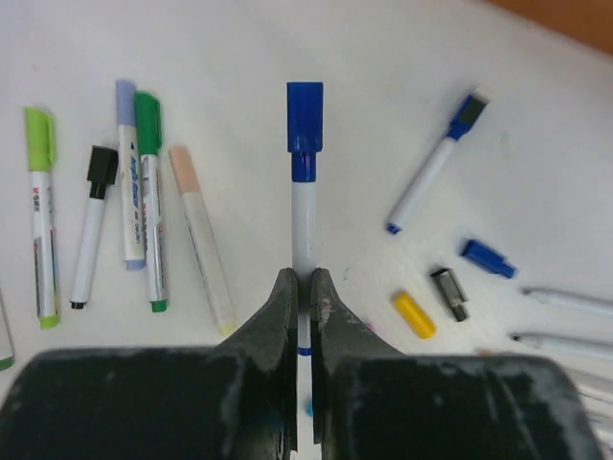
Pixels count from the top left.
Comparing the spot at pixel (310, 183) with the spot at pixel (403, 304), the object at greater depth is the spot at pixel (403, 304).
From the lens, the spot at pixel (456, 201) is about 25 centimetres away.
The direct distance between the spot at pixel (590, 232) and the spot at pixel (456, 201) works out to 9 centimetres.
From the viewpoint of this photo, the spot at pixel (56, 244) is 24 centimetres away.
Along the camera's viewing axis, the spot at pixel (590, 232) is 25 centimetres out.
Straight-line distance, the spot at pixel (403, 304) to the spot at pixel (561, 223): 12 centimetres.
